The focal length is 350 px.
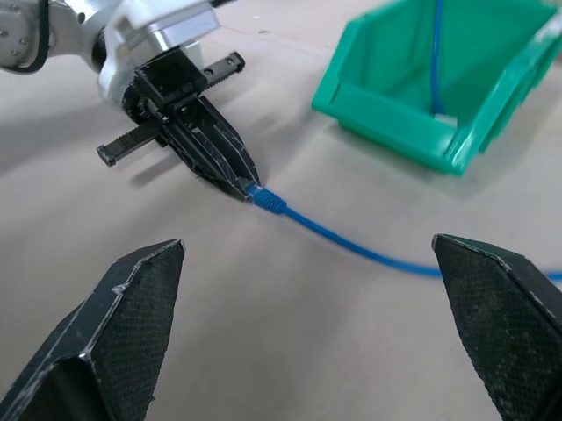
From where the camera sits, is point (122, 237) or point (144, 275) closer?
point (144, 275)

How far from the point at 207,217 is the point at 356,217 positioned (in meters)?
0.089

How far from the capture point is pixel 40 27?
239 mm

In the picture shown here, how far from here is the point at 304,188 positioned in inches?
8.80

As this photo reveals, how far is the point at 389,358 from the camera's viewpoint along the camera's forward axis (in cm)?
14.8

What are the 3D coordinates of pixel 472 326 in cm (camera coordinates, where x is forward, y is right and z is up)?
(8.1, 4.7, -2.8)

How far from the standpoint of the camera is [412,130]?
0.217 meters

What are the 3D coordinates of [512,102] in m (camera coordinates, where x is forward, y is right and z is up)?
(0.196, 0.135, 0.062)

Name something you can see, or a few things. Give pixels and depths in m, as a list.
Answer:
- plug (266, 201): 0.214 m

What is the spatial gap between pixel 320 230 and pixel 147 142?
0.134 meters

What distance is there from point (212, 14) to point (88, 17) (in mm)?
105

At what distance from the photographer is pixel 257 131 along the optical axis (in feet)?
0.869

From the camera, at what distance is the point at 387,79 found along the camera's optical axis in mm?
273

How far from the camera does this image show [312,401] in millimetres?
137

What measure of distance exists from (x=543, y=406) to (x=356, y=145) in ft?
0.672

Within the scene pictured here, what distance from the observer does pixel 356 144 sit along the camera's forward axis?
0.249 m

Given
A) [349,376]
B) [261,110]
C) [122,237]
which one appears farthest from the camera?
[261,110]

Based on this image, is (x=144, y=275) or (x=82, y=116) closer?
(x=144, y=275)
